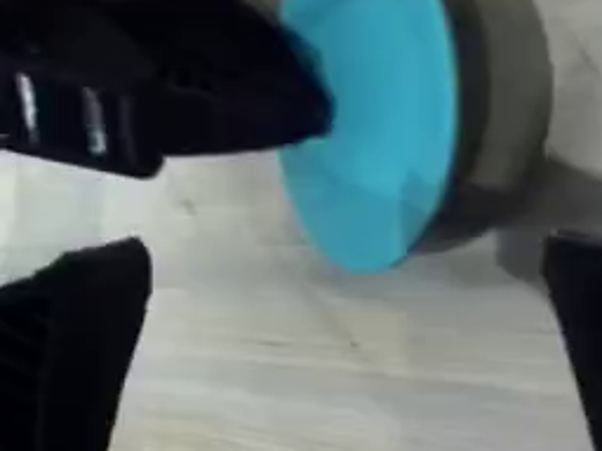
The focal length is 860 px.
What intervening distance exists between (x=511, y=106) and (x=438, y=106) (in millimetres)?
24

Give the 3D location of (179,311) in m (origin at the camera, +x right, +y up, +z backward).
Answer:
(-0.057, -0.040, -0.410)

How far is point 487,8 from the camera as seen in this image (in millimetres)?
256

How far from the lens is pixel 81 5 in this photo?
29.5 cm

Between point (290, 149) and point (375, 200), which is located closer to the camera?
point (375, 200)

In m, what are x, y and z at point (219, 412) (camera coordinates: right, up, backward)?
(-0.037, -0.086, -0.402)

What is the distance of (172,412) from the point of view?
1.413ft

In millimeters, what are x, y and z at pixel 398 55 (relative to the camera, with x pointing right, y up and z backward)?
(30, 52, -261)

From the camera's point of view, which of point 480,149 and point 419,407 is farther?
point 419,407

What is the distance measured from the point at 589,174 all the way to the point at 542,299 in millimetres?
43

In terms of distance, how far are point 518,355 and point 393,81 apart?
3.85 inches

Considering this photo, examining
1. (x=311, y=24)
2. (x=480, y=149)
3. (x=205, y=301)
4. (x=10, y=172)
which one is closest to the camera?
(x=480, y=149)

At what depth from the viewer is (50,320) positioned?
163 mm

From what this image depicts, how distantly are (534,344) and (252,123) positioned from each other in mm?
116

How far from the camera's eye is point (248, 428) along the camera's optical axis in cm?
38.9

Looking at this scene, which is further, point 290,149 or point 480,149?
point 290,149

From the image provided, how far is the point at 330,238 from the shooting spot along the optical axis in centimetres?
30.3

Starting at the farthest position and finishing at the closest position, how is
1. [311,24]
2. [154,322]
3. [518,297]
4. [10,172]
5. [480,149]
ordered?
[10,172] > [154,322] > [311,24] > [518,297] > [480,149]

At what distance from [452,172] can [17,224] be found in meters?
0.334

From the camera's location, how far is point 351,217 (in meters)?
0.290

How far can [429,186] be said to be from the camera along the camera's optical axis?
0.252 metres

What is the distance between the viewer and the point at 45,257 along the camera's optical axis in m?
0.493

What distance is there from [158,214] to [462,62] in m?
0.204
